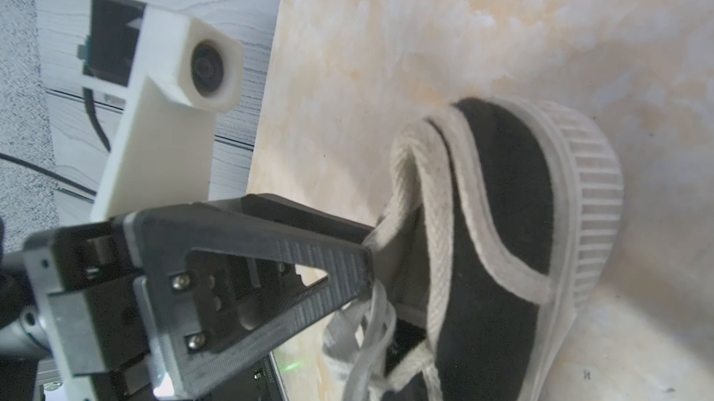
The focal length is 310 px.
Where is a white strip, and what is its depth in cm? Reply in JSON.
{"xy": [510, 272], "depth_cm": 8.8}
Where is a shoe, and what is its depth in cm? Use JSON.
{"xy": [491, 238], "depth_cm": 8.5}
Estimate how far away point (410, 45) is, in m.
0.201
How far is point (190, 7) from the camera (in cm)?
40.5
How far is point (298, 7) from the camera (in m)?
0.333
